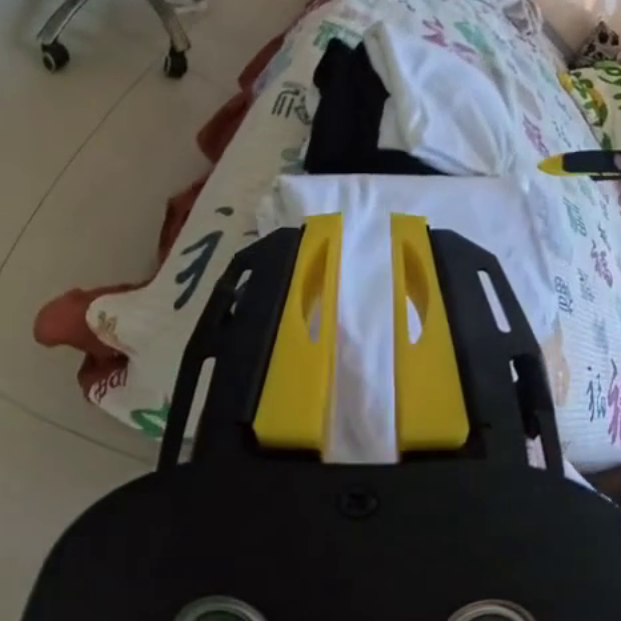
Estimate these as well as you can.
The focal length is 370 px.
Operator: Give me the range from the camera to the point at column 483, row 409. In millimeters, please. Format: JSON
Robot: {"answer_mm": 68}
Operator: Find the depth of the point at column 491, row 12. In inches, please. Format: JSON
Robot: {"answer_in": 49.1}
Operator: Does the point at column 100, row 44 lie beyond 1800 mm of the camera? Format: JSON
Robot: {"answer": false}
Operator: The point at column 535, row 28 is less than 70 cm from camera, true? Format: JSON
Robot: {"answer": false}
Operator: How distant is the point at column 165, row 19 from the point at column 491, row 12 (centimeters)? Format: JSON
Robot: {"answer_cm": 148.8}
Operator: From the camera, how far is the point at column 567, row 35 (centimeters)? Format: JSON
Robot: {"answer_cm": 166.1}
